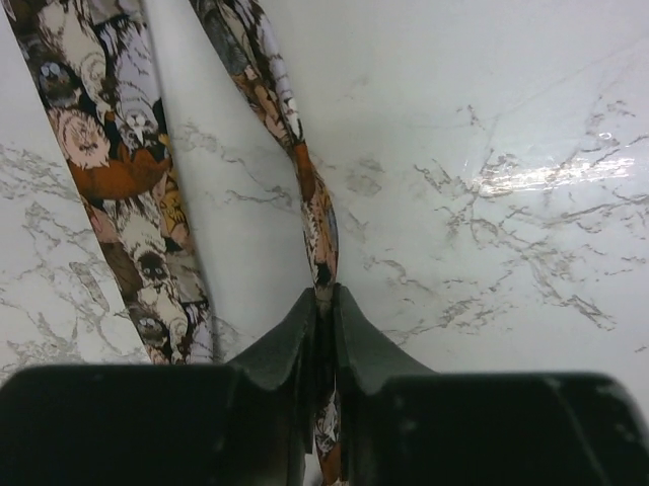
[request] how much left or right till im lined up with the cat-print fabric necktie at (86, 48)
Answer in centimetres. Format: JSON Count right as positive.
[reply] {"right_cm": -8.0}
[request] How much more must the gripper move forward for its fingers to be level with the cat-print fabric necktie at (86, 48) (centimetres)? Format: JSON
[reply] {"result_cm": 5.4}
